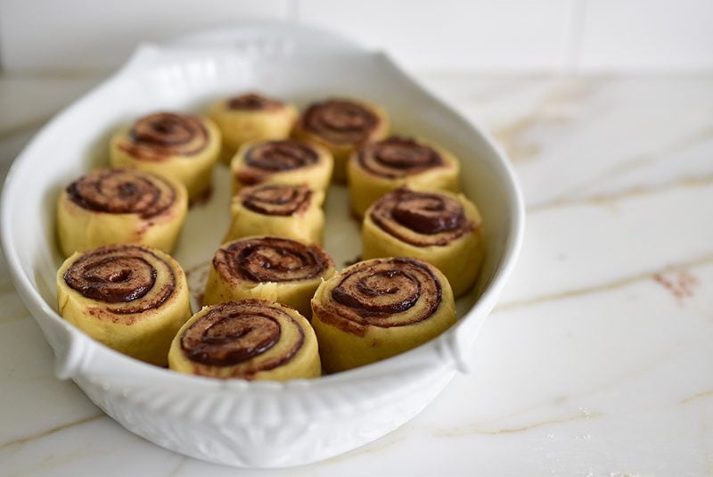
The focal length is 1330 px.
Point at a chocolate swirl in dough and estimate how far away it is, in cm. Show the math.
Position in the image: (382, 295)
Endpoints: (315, 308), (440, 283)
Size in pixels = √((440 − 315)² + (308 − 283)²) = 127 px
True size ≈ 5.2 cm
Depth = focal length × true size ÷ size in pixels = 1330 × 5.2 ÷ 127 = 54.5 cm
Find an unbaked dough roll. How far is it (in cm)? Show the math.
Position in the image: (247, 342)
Endpoints: (174, 342), (316, 344)
Size in pixels = √((316 − 174)² + (344 − 342)²) = 142 px
True size ≈ 5.5 cm
Depth = focal length × true size ÷ size in pixels = 1330 × 5.5 ÷ 142 = 51.5 cm
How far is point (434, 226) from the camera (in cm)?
59.2
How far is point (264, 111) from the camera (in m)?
0.692
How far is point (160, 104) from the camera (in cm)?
69.9
